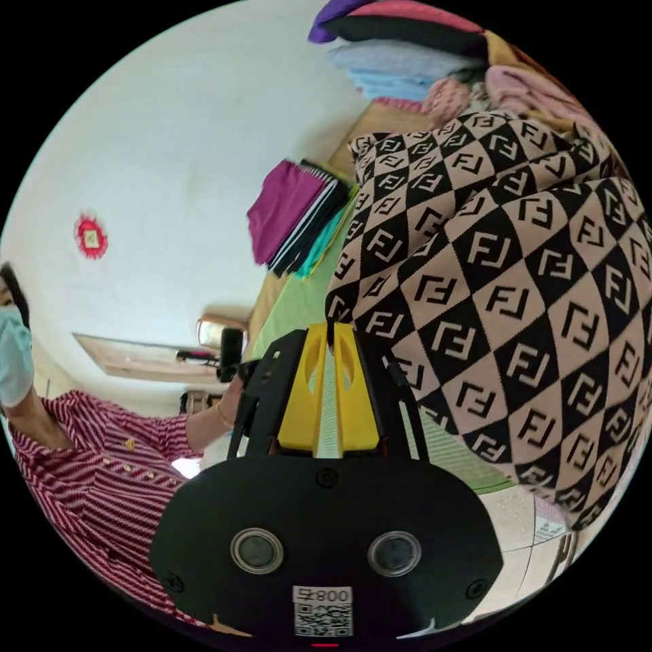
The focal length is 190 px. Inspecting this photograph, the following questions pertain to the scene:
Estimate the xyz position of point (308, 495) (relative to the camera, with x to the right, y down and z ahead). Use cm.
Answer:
(-0.5, 4.4, 4.1)

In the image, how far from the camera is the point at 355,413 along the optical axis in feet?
0.230

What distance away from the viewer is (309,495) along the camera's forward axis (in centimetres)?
4.1

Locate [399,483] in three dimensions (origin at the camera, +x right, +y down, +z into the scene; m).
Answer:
(0.021, 0.043, 0.042)

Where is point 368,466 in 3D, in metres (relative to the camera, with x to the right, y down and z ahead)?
(0.012, 0.039, 0.047)

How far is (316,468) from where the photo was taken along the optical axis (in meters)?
0.047

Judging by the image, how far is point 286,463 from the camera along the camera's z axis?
4.8 centimetres

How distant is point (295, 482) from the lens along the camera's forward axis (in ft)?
0.142

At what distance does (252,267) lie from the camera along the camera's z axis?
1030 mm

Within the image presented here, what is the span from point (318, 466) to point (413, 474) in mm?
29

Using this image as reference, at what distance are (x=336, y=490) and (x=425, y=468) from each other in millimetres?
28

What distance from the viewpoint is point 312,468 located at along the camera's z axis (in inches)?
1.85

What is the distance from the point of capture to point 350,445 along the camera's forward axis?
61 millimetres

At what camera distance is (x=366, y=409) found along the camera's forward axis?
7.1 cm
